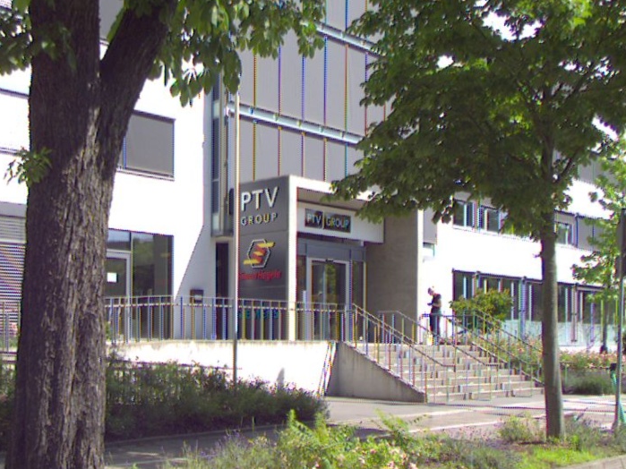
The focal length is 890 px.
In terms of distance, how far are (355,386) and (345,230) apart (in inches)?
278

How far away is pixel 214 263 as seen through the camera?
26336 mm

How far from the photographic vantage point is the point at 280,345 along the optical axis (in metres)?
20.6

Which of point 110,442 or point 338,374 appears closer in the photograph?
point 110,442

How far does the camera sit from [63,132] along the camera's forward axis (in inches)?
251

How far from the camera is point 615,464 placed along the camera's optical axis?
1207cm

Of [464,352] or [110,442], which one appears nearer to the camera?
[110,442]

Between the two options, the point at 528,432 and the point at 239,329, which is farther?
the point at 239,329

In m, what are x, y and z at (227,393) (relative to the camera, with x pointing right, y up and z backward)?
(-1.38, -2.45, -14.21)

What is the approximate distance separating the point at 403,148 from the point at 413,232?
13931 millimetres

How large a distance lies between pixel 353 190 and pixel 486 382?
1087 cm

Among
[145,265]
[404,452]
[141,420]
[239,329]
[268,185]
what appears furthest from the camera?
[145,265]

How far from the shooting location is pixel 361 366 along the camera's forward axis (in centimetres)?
2127

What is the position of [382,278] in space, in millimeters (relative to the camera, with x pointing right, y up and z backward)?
(2080, -1345, -28477)

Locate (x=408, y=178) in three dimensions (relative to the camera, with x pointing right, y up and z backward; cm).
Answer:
(137, 79, -1404)

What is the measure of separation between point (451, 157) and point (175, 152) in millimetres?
12168

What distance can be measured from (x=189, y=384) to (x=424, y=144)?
18.1 ft

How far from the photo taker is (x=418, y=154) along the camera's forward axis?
42.8 ft

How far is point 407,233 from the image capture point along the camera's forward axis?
92.2 feet

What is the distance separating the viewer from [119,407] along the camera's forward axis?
12.2m

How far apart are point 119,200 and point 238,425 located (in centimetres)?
1015

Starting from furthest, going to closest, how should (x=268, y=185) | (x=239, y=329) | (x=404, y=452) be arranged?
(x=268, y=185) → (x=239, y=329) → (x=404, y=452)

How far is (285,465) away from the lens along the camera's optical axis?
771 cm
